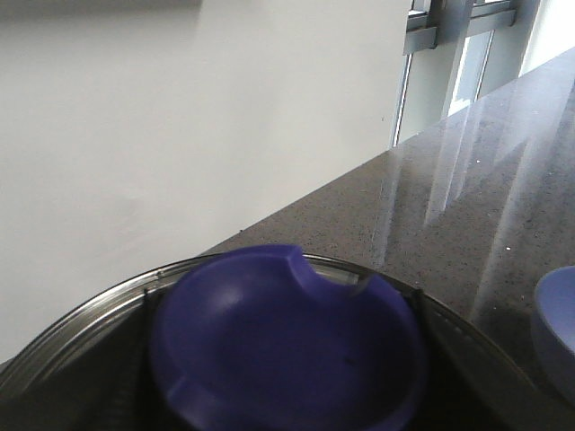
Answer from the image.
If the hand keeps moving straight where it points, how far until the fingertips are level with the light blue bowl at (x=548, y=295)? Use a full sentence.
The light blue bowl at (x=548, y=295) lies ahead of the gripper tips, along the gripper axis, by 8.5 inches.
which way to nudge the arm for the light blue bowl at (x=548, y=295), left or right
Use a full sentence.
To line up with the light blue bowl at (x=548, y=295), the gripper must shift right.
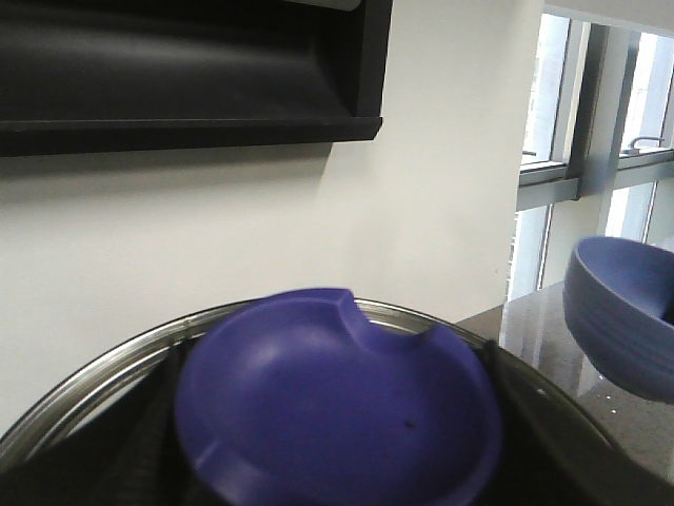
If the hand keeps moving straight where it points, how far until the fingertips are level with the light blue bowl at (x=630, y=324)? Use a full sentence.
The light blue bowl at (x=630, y=324) lies ahead of the gripper tips, along the gripper axis, by 6.9 inches.
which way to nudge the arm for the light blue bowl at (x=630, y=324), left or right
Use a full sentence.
To line up with the light blue bowl at (x=630, y=324), the gripper must shift right.
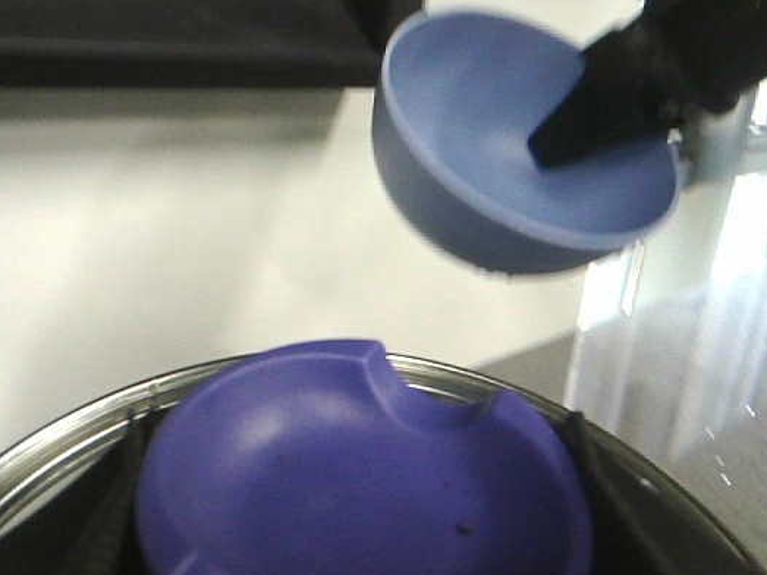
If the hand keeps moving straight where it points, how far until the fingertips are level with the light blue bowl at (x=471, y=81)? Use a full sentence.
The light blue bowl at (x=471, y=81) lies ahead of the gripper tips, along the gripper axis, by 10.8 inches.
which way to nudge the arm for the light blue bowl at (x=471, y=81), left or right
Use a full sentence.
To line up with the light blue bowl at (x=471, y=81), the gripper must shift right.
